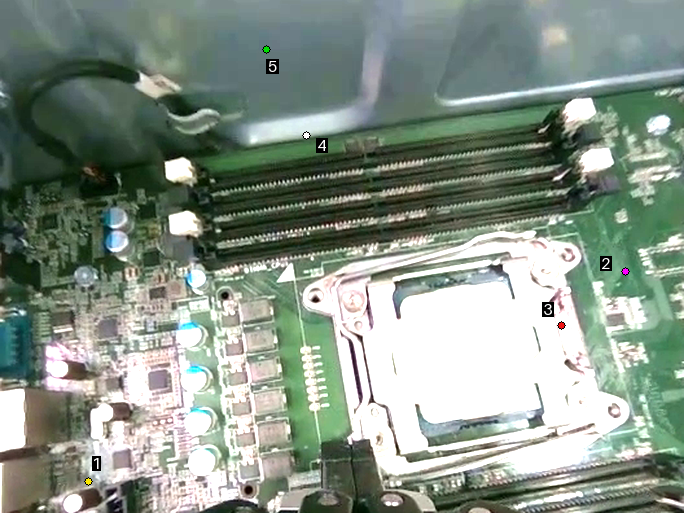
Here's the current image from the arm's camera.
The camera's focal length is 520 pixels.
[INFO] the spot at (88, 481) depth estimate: 16 cm
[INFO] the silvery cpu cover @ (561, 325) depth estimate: 18 cm
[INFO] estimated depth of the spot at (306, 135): 20 cm
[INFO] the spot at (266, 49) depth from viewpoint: 16 cm
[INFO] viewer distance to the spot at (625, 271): 19 cm
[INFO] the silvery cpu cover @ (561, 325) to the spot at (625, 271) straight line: 4 cm
